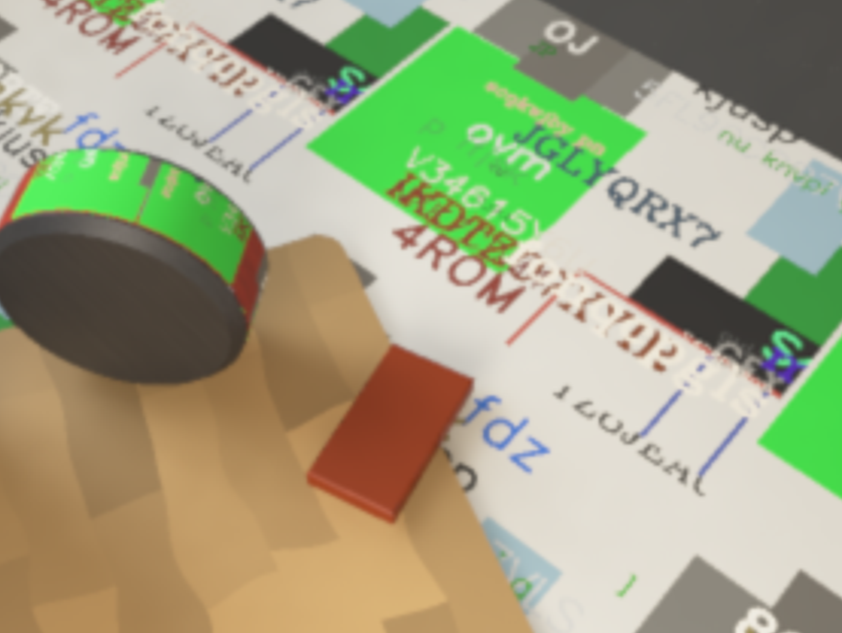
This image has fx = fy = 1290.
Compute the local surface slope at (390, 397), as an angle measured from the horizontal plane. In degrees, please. 0
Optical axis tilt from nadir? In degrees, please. 36
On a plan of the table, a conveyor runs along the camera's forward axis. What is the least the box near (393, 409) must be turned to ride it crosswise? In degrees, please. 62
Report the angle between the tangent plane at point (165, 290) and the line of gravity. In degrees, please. 0
